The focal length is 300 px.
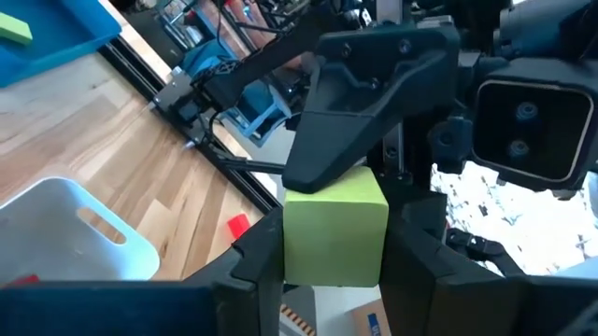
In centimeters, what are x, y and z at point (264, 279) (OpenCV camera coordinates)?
(-0.8, 2.4, 6.7)

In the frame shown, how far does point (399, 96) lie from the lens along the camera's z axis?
0.422ft

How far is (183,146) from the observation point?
634 millimetres

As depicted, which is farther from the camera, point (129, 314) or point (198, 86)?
point (198, 86)

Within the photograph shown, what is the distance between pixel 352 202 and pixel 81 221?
33.9 centimetres

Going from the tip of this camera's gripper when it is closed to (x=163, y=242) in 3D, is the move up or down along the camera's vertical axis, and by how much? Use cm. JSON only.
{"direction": "down", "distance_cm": 8.9}

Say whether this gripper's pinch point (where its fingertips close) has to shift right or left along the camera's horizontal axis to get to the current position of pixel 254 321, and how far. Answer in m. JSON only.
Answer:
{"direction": "left", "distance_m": 0.019}

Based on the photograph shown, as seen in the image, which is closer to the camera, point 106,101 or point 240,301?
point 240,301

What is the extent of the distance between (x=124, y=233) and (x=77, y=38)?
39.9 centimetres

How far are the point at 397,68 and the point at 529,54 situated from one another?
81mm

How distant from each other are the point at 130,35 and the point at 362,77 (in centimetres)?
70.8

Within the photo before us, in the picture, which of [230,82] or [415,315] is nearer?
[415,315]

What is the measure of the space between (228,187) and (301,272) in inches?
24.87

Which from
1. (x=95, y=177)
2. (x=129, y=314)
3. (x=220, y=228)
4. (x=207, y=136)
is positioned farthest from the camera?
(x=207, y=136)

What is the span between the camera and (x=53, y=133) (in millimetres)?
395

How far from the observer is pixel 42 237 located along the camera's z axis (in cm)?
32.0

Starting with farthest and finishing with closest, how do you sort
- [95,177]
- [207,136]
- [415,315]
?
[207,136], [95,177], [415,315]

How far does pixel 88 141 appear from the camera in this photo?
0.435 metres

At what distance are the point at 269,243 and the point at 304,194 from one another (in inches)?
0.85

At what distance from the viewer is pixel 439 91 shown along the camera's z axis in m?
0.136

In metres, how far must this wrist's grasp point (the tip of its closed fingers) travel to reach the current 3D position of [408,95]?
0.067

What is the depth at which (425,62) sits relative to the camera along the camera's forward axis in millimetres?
133

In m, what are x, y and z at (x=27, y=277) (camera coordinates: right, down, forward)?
(-0.259, 0.101, 0.284)

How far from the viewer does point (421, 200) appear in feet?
0.466

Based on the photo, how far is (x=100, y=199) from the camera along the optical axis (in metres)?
0.402

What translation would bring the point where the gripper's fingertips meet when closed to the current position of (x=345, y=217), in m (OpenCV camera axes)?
(0.003, -0.005, -0.022)

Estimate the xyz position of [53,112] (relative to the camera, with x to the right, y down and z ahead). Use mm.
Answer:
(-340, -81, 412)
